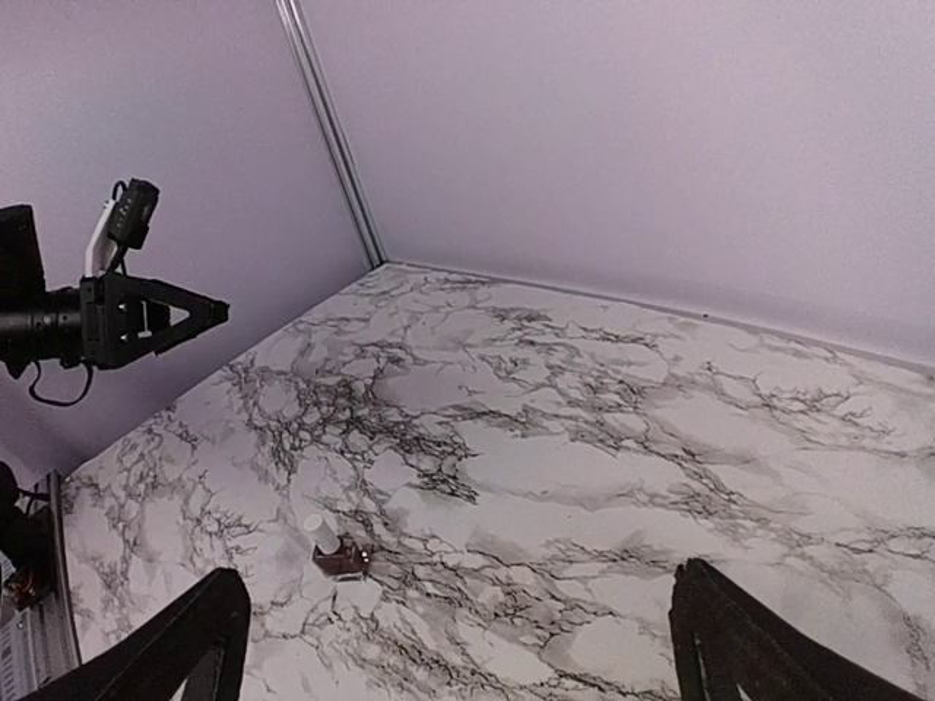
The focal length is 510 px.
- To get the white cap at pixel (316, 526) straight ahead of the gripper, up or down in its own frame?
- Down
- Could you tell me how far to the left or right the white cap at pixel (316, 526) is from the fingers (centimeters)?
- Left: 9.9 cm
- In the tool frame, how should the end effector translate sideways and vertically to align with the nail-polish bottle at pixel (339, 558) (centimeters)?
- Left: 8.5 cm, then down: 20.5 cm
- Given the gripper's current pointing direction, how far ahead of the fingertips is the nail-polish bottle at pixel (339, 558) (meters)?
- 0.180 m
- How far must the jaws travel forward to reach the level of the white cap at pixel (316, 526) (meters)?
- 0.185 m
